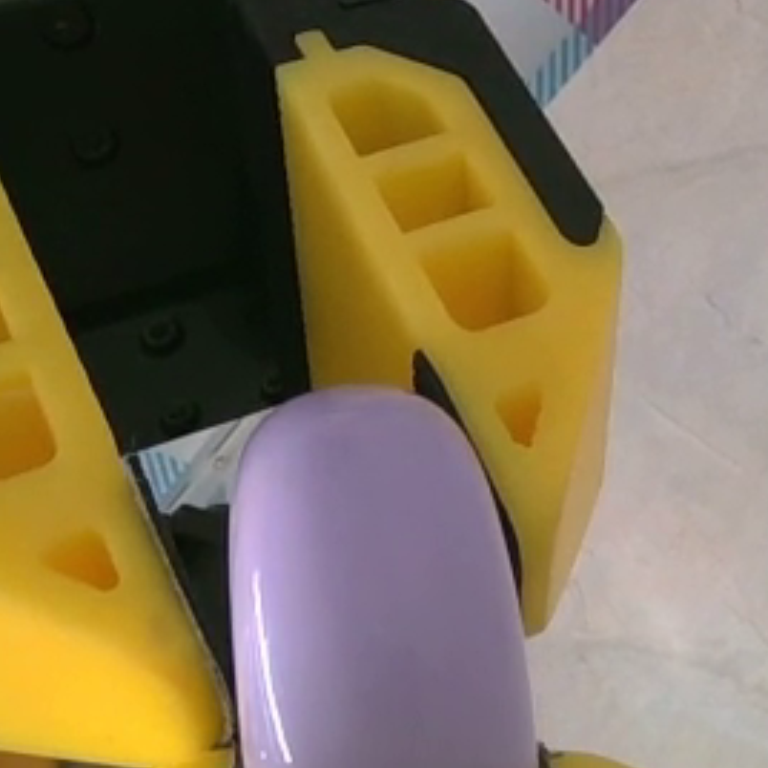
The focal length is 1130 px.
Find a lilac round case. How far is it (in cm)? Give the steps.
Location: (388, 746)
Opposite edges: (243, 719), (527, 686)
Span in pixels = √((527 − 243)² + (719 − 686)²) = 286 px
Actual span ≈ 1.9 cm
Distance from the camera = focal length × actual span ÷ span in pixels = 1130 × 1.9 ÷ 286 = 7.5 cm
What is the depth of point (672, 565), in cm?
47.5
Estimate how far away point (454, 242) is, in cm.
11.0
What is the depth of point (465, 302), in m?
0.11
